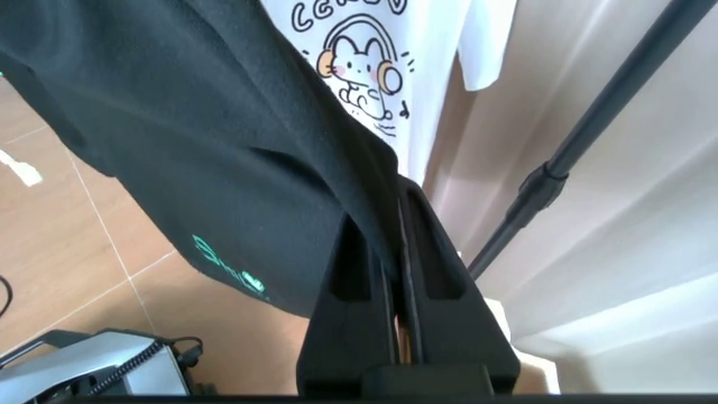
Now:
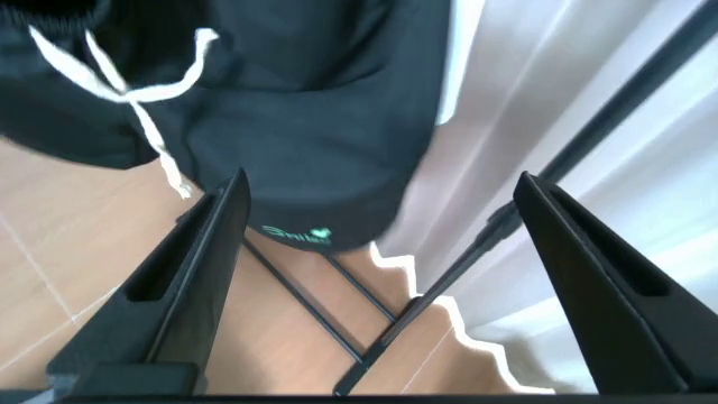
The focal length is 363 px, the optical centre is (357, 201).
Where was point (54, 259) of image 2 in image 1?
[120, 224]
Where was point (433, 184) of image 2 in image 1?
[481, 169]
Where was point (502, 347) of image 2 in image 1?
[553, 364]
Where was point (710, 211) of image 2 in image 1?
out of view
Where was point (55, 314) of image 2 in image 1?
[116, 273]
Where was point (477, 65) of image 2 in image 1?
[530, 21]
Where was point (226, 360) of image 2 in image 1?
[258, 336]
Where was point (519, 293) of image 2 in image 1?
[576, 300]
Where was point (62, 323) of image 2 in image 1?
[121, 281]
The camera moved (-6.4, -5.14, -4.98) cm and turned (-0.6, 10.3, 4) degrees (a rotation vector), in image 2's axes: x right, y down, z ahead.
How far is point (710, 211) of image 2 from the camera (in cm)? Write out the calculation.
Same point in image 1: out of view, so can't triangulate
Depth by eye ≈ 45.6 cm
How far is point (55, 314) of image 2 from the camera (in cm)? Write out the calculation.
Same point in image 1: (116, 273)
Lens distortion: small
Without the rotation = (116, 273) rotated by (0.6, -10.3, -4) degrees = (16, 301)
Shift in x = 16 - 55 = -39 px
Pixels from centre = 16 - 357 = -341 px
Depth = (focal length · move right - pixels from centre · move ahead) / shift = (363 · (-6.4) - (-341) · (-4.98)) / (-39) = (-2323.2 - 1698.18) / (-39) = -4021.38 / (-39) = 103.1 cm
